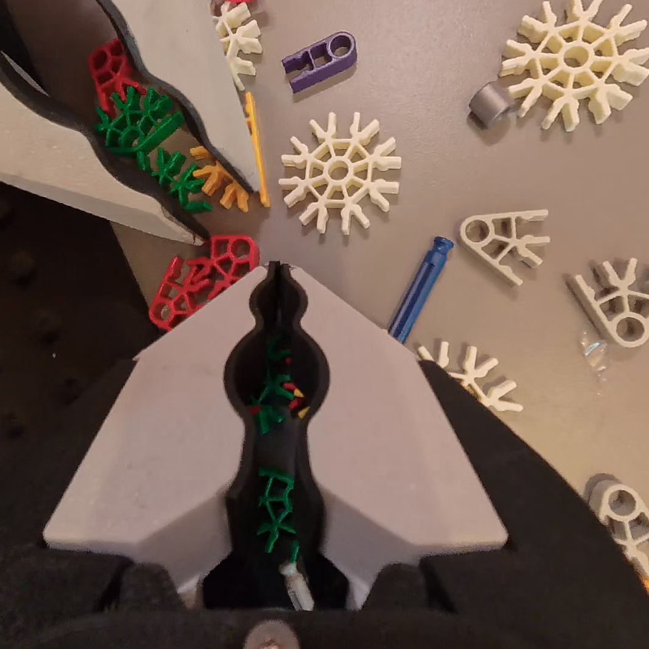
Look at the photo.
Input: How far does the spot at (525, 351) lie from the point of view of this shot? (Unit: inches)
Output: About 5.8 in.
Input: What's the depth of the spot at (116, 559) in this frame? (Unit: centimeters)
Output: That's 6.0 cm.
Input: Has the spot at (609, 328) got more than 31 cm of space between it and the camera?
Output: No
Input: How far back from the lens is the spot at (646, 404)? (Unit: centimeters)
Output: Roughly 14.3 cm from the viewpoint.
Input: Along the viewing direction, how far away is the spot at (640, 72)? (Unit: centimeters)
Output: Roughly 14.2 cm.
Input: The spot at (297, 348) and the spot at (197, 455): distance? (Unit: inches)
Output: About 1.5 in, straight-line.
